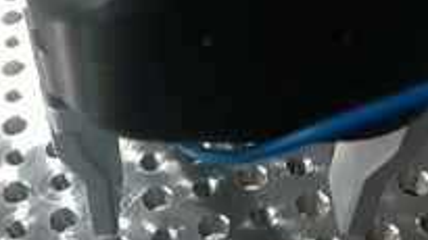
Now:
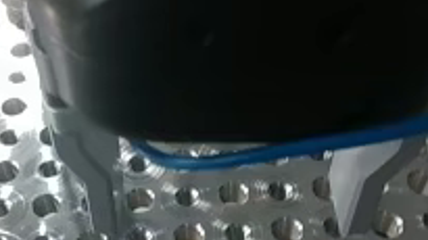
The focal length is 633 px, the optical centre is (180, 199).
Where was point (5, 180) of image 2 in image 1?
[18, 200]
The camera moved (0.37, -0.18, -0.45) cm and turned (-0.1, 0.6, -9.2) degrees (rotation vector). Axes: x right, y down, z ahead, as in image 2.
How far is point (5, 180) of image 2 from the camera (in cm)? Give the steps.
Match in image 1: (18, 200)
Lens distortion: small
With the camera's turn undone = (18, 200) rotated by (0.1, -0.6, 9.2) degrees = (13, 172)
Disparity in x = 13 - 5 = 8 px, too small to triangulate
Depth ~ 20.0 cm
